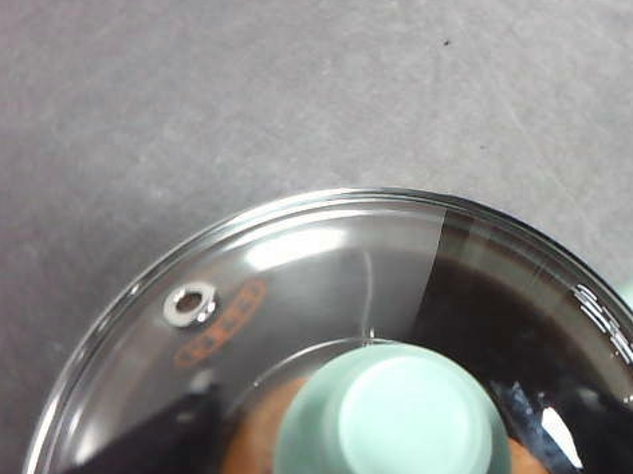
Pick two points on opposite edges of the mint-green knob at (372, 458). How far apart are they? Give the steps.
Physical size ≈ 4.6 cm
Edge pixels: (274, 458), (511, 458)
Apparent size = 511 - 274 = 237 px
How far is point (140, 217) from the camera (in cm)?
32.9
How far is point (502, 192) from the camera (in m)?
0.363
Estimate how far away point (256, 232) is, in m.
0.175
